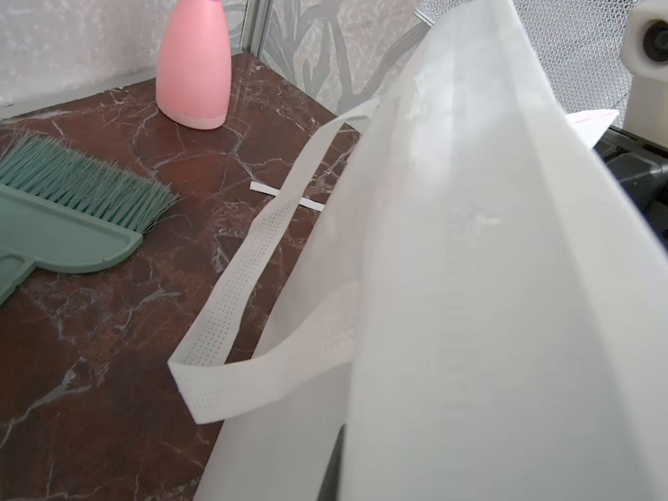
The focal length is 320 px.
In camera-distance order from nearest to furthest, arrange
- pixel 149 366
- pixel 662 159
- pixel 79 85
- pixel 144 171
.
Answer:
pixel 662 159
pixel 149 366
pixel 144 171
pixel 79 85

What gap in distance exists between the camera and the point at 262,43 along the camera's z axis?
26.82 inches

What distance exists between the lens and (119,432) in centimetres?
23.2

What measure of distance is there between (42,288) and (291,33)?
0.593m

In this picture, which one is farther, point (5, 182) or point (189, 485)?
point (5, 182)

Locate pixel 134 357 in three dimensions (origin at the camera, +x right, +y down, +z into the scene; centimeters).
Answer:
(-15.0, 7.7, 26.2)

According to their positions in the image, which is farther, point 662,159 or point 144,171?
point 144,171

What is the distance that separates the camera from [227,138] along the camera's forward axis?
1.511 feet

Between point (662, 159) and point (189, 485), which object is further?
point (189, 485)

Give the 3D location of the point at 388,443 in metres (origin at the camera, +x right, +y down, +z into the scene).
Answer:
(0.011, 0.036, 0.062)

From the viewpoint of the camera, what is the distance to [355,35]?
614 millimetres

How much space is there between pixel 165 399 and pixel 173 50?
0.350 metres

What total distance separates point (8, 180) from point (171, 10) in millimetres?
335

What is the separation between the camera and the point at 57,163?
1.069 feet

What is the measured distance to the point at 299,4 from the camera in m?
0.622

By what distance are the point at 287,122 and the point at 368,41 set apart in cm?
22.7

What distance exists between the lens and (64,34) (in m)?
0.396

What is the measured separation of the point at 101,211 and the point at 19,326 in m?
0.106

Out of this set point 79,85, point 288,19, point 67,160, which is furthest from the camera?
point 288,19

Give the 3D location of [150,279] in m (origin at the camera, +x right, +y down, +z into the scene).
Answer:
(-0.159, 0.024, 0.303)

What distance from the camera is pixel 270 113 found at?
1.784 ft

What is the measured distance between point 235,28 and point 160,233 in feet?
1.573

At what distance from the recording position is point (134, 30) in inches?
18.34
